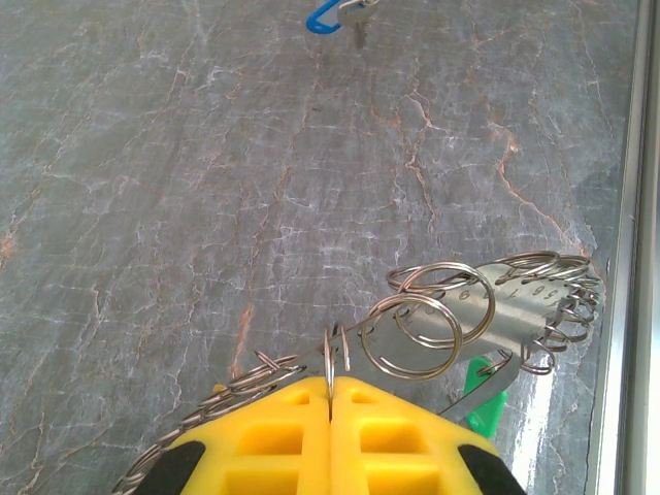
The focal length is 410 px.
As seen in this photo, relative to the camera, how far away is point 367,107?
12.99 inches

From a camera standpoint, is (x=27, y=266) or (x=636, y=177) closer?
(x=27, y=266)

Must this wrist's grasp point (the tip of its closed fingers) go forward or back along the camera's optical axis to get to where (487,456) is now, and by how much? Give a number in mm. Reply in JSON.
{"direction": "back", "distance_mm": 33}

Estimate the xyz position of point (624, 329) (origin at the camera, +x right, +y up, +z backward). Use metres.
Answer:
(0.174, -0.047, -0.233)

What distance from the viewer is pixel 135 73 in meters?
0.354

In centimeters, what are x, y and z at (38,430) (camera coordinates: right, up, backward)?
(-14.6, -9.3, -20.4)

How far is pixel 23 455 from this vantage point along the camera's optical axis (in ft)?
0.652

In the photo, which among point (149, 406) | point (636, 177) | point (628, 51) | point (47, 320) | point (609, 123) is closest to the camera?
point (149, 406)

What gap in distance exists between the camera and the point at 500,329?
12.5 cm

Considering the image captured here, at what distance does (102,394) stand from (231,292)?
3.38 inches

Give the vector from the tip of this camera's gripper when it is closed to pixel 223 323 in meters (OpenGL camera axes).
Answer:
(-0.060, -0.009, -0.141)

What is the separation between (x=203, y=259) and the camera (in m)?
0.256

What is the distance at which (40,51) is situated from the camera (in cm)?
37.3

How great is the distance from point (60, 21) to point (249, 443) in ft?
1.600

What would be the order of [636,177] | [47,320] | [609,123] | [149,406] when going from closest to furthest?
[149,406] < [47,320] < [636,177] < [609,123]

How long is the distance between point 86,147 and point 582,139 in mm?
381

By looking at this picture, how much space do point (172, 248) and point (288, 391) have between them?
20.2cm

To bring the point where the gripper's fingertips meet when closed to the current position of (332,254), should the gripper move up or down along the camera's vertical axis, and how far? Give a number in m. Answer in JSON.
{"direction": "up", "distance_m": 0.031}

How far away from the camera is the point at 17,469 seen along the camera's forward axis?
19.5 centimetres

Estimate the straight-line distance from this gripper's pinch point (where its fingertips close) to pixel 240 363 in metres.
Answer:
0.140

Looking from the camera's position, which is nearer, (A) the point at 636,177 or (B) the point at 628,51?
(A) the point at 636,177

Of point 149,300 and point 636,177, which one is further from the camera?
point 636,177

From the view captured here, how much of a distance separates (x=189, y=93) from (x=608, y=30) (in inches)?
15.69

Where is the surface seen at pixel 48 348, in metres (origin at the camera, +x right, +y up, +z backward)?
(-0.156, -0.056, -0.227)

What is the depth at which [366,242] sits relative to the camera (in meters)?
0.262

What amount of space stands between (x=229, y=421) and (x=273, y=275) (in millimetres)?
180

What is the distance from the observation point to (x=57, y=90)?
344 mm
